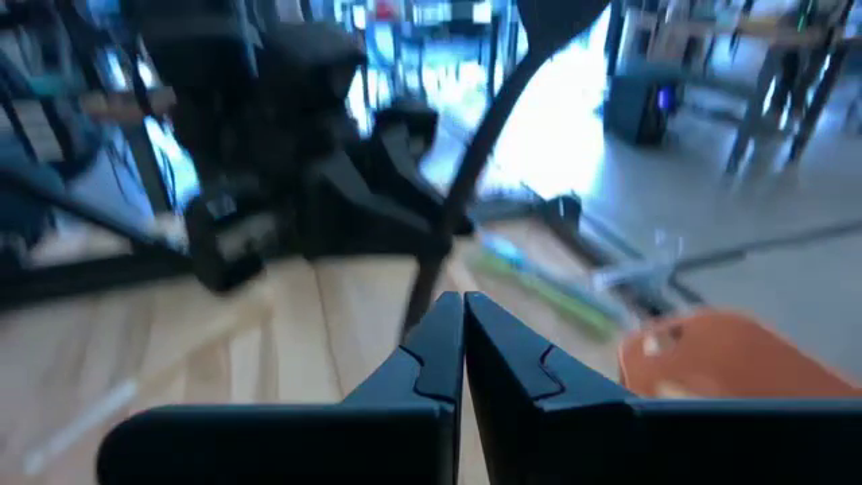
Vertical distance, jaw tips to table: 10 inches.
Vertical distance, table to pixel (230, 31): 12 inches.
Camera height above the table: 13 inches.
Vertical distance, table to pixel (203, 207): 10 inches.
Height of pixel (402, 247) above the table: 9 inches.
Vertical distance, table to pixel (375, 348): 0 inches.
